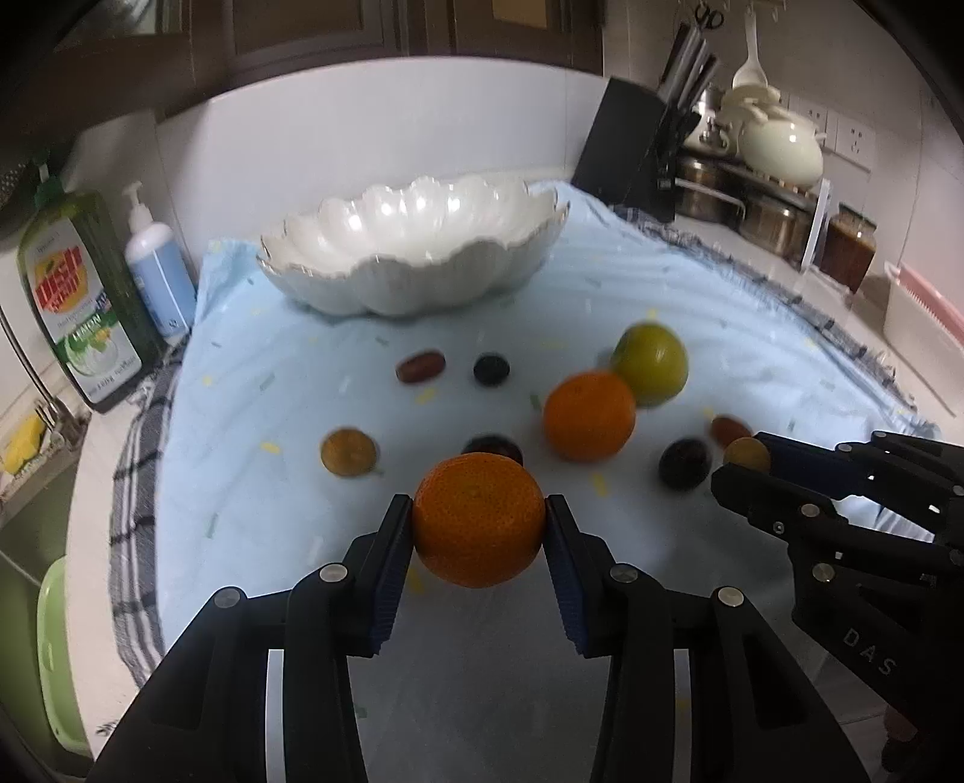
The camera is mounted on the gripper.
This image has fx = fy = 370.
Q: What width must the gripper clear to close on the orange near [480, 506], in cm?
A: Somewhere near 4 cm.
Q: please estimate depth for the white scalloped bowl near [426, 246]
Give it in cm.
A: 37 cm, roughly.
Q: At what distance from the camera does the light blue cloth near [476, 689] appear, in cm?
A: The depth is 11 cm.
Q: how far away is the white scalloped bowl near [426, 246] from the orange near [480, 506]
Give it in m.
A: Approximately 0.35 m.
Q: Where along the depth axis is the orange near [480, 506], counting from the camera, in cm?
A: I'd estimate 10 cm.
